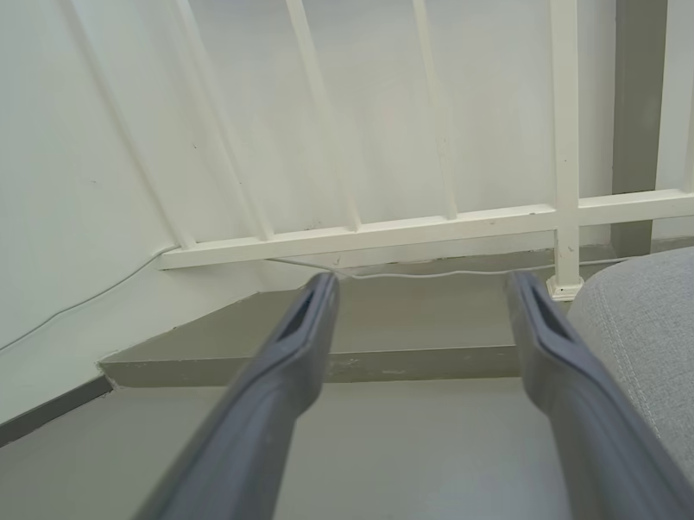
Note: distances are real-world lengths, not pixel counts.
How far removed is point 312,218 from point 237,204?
178mm

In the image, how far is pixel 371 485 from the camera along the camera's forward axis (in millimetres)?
612

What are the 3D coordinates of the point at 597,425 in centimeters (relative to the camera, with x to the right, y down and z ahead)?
(4.0, 2.7, 6.2)

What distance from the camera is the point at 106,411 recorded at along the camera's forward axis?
0.950 meters

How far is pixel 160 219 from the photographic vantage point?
3.142 feet

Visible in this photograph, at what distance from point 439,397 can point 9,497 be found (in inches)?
30.75

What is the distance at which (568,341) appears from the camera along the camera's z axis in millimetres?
79

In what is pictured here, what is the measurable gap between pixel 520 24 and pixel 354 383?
2.523ft

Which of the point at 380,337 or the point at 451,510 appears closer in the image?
the point at 451,510

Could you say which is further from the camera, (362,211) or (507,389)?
(362,211)

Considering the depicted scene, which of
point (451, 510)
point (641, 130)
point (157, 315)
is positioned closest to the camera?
point (451, 510)

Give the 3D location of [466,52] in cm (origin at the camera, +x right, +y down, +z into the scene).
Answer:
(24.3, -42.5, 81.8)

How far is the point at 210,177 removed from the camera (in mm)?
981

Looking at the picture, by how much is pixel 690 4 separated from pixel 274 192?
92.6 cm

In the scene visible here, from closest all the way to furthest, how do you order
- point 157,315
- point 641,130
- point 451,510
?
point 451,510, point 641,130, point 157,315

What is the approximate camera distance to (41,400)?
0.961 metres

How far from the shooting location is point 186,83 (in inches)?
35.43

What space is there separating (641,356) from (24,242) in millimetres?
1007

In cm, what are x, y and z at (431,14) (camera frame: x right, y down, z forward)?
(16.6, -48.9, 80.2)

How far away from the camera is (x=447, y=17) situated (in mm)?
798

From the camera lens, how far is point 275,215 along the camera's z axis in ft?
3.602

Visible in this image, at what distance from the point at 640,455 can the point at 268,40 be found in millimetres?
999
